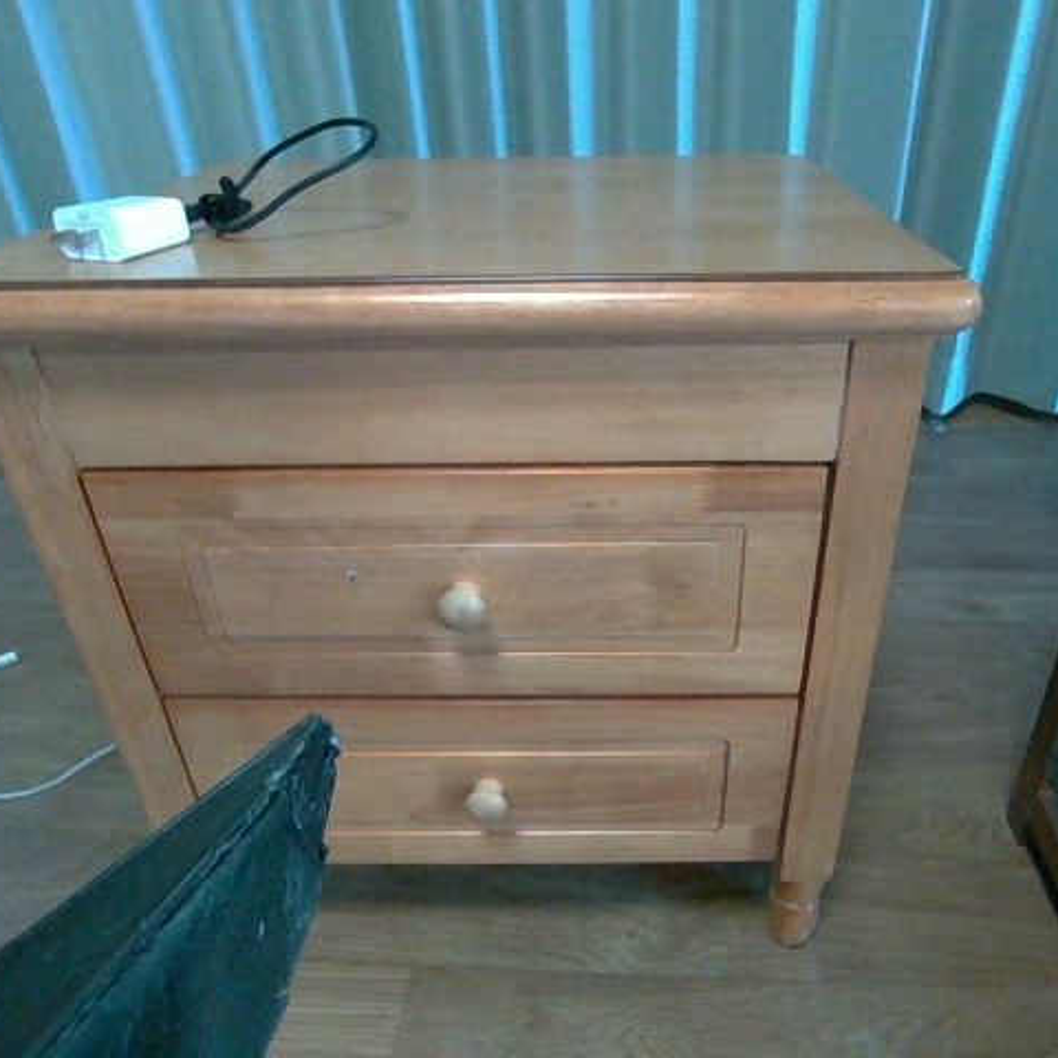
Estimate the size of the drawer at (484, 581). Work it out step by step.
Actual size ≈ 37.4 cm
Opposite edges: (120, 584), (812, 580)
Size in the image = sqrt((812 - 120)^2 + (584 - 580)^2) = 692 px
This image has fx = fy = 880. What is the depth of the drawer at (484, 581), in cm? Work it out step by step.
Depth = focal length * actual size / size in the image = 880 * 37.4 / 692 = 47.6 cm
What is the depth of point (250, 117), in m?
1.290
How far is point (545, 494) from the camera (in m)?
0.441
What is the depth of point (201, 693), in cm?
51.5
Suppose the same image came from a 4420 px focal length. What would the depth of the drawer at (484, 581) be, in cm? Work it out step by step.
Depth = focal length * actual size / size in the image = 4420 * 37.4 / 692 = 238.9 cm
